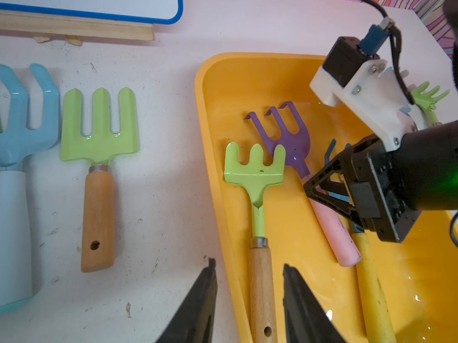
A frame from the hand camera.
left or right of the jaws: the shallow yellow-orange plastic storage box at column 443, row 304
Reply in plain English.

To reach the shallow yellow-orange plastic storage box, the hand has to go right.

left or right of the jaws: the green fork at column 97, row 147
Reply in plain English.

To reach the green fork at column 97, row 147, the hand has to go left.

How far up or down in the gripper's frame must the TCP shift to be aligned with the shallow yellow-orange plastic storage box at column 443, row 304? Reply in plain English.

The up/down move of the end effector in its own frame that lines it up with the shallow yellow-orange plastic storage box at column 443, row 304 is 0.148 m down.

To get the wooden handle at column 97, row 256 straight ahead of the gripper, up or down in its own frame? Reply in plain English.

For pointing at the wooden handle at column 97, row 256, the required vertical shift in the gripper's frame is down.

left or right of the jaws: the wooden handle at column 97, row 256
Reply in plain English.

To reach the wooden handle at column 97, row 256, the hand has to go left.

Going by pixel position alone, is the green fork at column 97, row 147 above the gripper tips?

Yes.

